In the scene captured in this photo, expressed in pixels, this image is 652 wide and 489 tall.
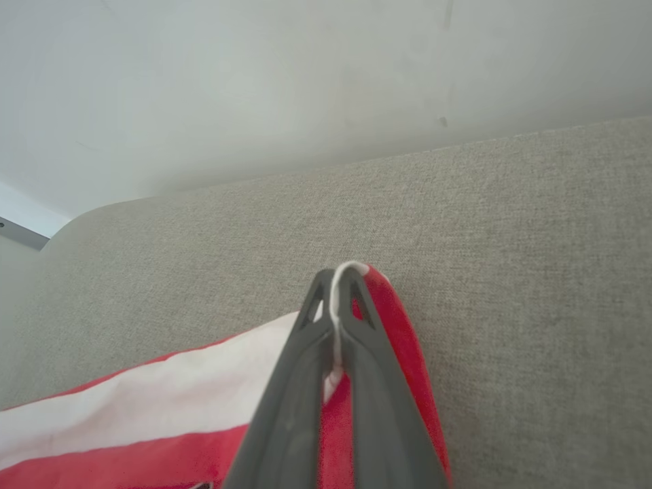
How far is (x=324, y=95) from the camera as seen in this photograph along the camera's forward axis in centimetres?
32.7

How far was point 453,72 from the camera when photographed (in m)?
0.266

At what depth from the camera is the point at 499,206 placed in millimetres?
133

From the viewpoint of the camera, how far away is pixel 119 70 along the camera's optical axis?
1.282ft

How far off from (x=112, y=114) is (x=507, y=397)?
535 millimetres

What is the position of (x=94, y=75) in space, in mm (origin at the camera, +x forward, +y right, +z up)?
(410, -267, 194)

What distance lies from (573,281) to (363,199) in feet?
0.353

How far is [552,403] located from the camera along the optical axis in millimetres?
83

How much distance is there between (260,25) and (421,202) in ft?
0.763

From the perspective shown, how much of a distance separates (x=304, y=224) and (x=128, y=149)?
17.25 inches

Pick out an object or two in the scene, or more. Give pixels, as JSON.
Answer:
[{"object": "garment", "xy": [119, 407]}]

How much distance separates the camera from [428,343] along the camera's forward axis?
113 millimetres

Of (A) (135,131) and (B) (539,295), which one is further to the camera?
(A) (135,131)

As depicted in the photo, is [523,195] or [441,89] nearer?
[523,195]

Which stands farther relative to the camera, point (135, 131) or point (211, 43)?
point (135, 131)

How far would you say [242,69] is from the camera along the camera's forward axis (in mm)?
335

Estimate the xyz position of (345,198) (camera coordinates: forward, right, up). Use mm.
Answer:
(191, 11, 26)

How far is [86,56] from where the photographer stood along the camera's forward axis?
389 mm
